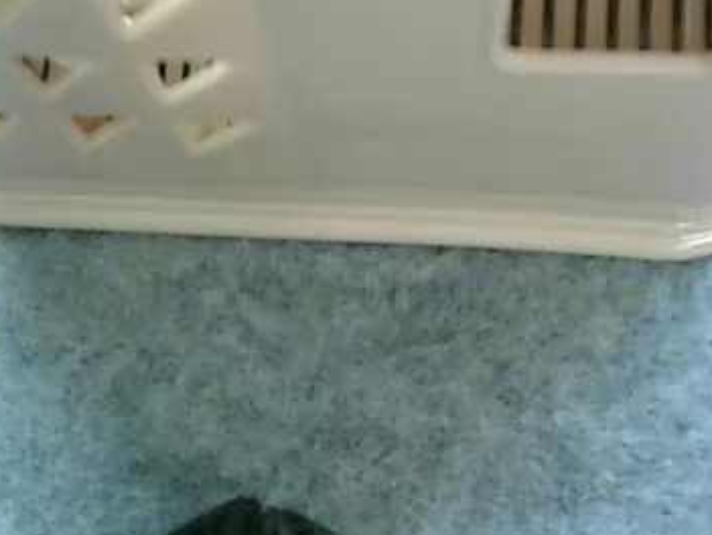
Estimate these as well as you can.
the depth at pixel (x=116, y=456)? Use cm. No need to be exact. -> 14cm
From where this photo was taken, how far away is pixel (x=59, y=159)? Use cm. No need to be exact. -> 13cm
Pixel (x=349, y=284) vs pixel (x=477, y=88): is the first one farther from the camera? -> yes
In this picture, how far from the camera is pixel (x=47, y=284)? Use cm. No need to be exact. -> 15cm
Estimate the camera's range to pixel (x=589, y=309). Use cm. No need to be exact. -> 15cm
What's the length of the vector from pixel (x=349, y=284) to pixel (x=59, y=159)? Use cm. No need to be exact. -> 5cm
